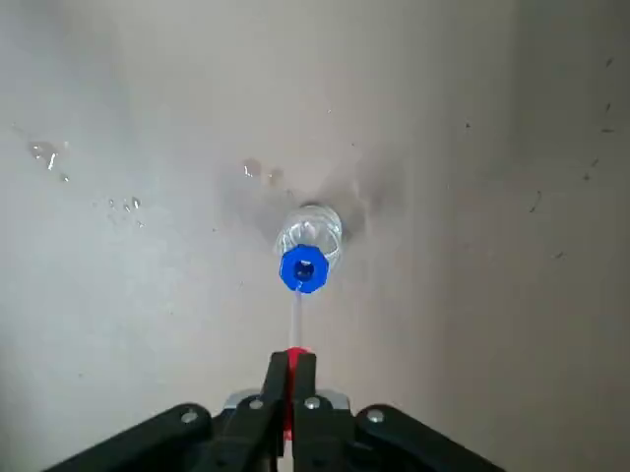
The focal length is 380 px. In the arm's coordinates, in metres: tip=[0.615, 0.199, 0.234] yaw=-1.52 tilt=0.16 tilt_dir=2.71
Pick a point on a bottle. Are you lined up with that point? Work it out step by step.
Bottle: pixel (309, 238)
Going straight down, the gripper lands at: (318, 269)
Offset right in the picture ≈ -0.008 m
Offset up in the picture ≈ 0.017 m
Picture right, in the arm's axes = (cos(yaw), sin(yaw)) = (cos(-1.52), sin(-1.52)) = (0.051, -0.999)
Picture up, in the arm's axes = (-sin(yaw), cos(yaw)) = (0.999, 0.051)
Move = offset right * picture right + offset up * picture up = -0.008 * (0.051, -0.999) + 0.017 * (0.999, 0.051) = (0.017, 0.009) m
Goal = tip + move = (0.615, 0.199) + (0.017, 0.009) = (0.632, 0.208) m
Length of the move = sqrt(0.017^2 + 0.009^2) = 0.019 m
Lined up (within 0.02 m)? 0.019 < 0.02, so yes
